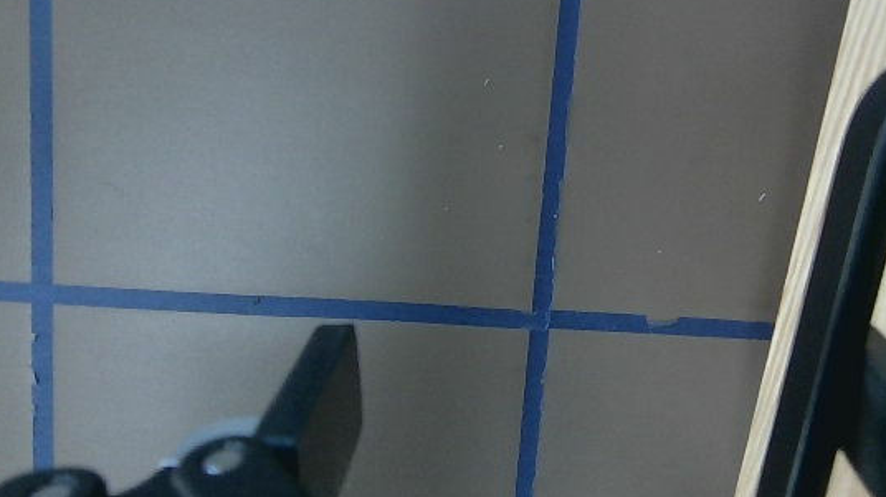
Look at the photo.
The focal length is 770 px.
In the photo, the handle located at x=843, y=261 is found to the right of the gripper.
